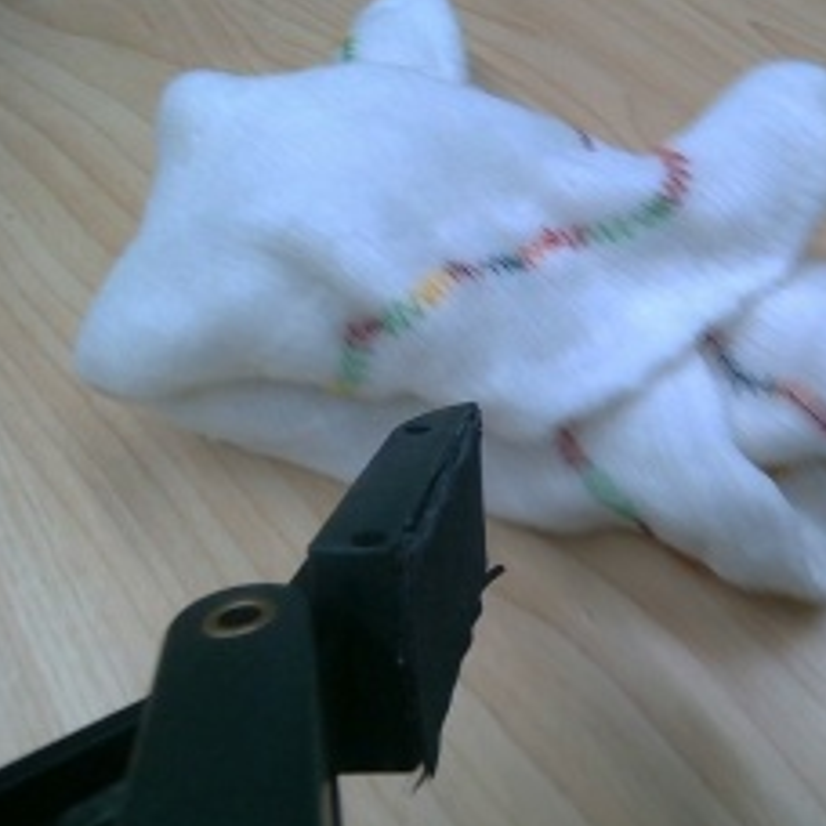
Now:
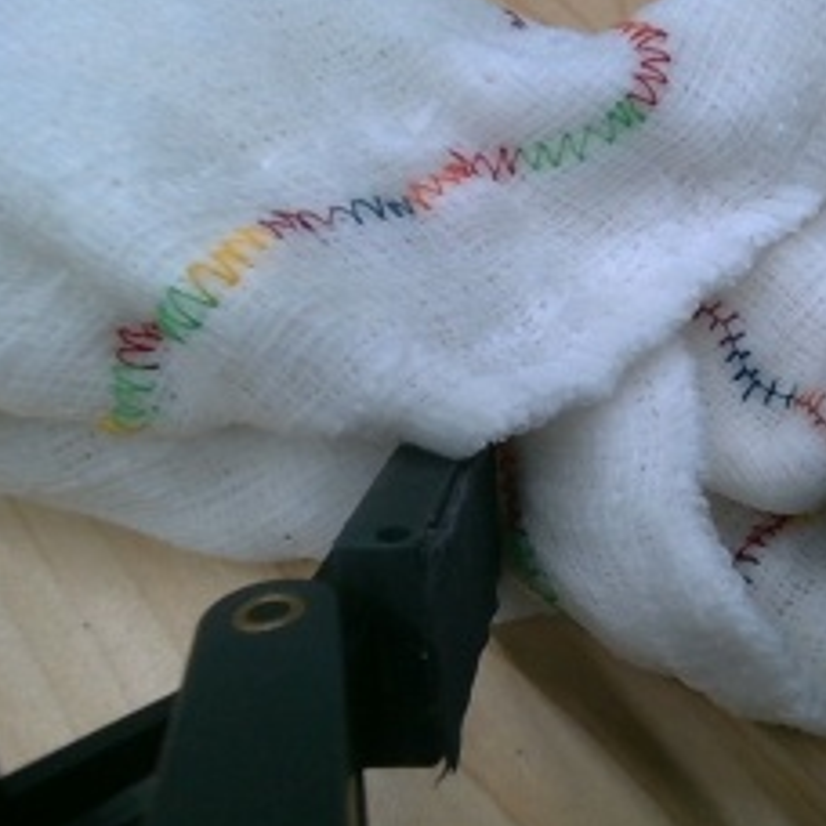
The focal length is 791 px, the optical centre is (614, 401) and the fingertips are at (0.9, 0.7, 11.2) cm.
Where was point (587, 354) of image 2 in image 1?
[626, 365]
